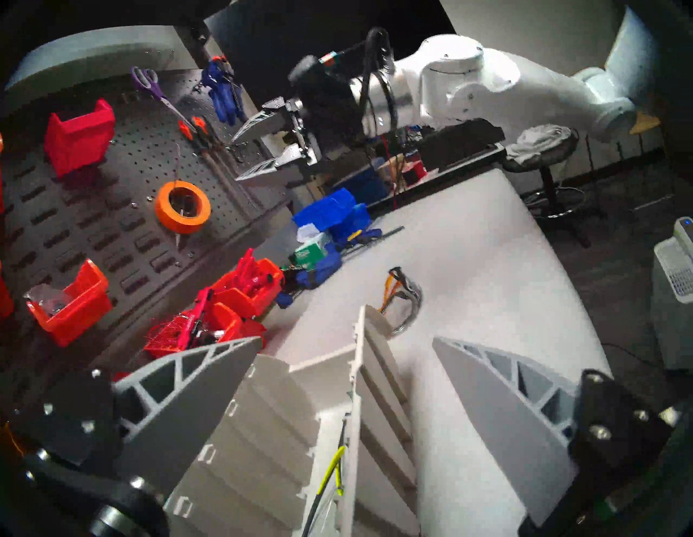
point (x=491, y=244) depth estimate: 43.0 cm.
the box seen at (x=262, y=432) depth estimate: 22.8 cm.
point (x=275, y=313) depth estimate: 67.9 cm.
point (x=187, y=177) depth estimate: 60.6 cm.
point (x=372, y=111) depth estimate: 29.5 cm.
